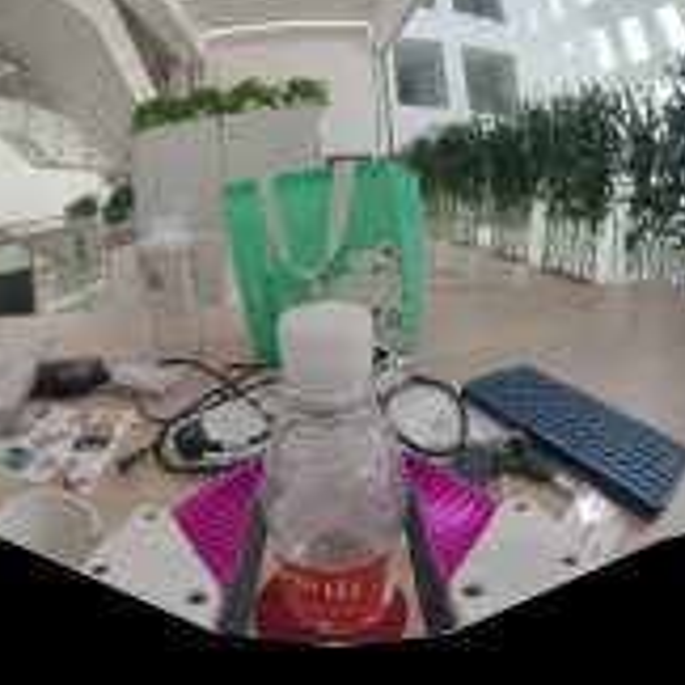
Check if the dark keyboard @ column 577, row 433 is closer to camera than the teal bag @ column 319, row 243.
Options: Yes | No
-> Yes
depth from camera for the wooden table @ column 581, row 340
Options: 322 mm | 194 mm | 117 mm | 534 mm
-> 534 mm
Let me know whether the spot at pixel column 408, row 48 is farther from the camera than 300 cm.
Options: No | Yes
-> Yes
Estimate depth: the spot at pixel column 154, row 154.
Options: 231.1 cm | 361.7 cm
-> 231.1 cm
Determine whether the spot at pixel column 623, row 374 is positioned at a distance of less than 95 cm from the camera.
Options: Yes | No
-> Yes
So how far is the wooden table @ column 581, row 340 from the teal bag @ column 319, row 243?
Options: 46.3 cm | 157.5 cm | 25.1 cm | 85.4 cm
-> 46.3 cm
